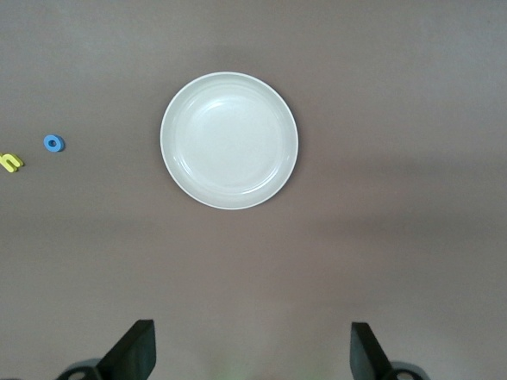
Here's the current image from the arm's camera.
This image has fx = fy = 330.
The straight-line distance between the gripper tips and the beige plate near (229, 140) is 14.9 inches.
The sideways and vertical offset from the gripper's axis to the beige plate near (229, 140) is 2.3 inches left and 4.8 inches up.
